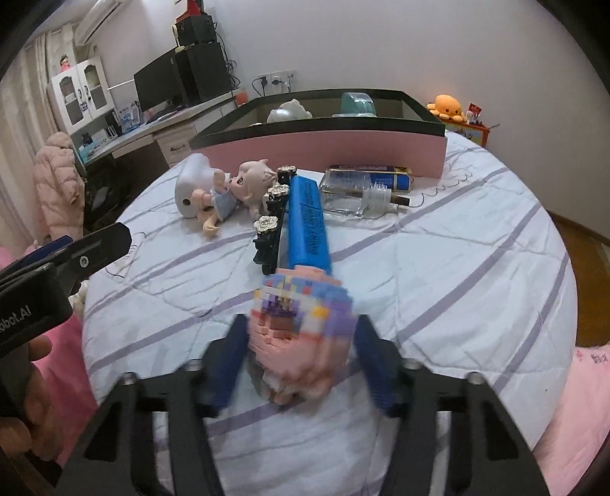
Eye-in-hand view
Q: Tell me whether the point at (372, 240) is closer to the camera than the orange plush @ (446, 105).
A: Yes
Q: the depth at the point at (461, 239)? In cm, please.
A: About 14.6 cm
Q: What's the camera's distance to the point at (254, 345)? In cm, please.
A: About 9.7 cm
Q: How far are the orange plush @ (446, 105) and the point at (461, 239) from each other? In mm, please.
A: About 1131 mm
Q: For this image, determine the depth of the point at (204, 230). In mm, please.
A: About 184 mm
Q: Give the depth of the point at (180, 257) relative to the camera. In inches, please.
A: About 7.0 in
